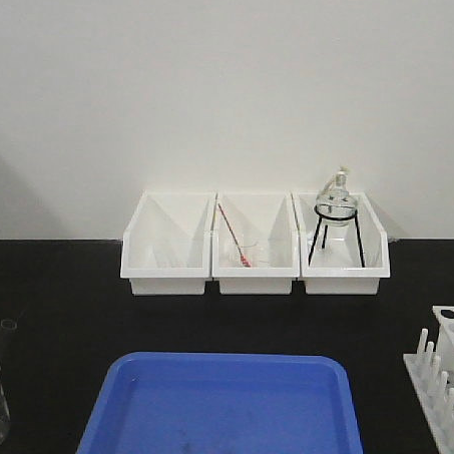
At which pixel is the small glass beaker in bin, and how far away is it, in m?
(248, 252), 0.998 m
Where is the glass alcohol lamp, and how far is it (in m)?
(335, 202), 0.930 m
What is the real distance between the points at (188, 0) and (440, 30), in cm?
46.9
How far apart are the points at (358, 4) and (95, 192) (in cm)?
64.0
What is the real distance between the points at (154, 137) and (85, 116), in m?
0.143
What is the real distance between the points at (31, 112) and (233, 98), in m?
0.402
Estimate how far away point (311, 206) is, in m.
1.040
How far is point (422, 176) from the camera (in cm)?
103.6
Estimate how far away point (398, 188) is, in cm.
104.1
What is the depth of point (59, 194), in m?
1.048
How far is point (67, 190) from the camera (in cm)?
104.4
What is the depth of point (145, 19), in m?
0.909
